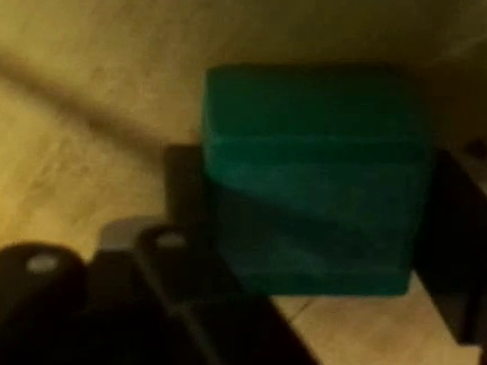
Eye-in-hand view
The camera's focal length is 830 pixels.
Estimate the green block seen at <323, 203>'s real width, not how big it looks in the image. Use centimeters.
4
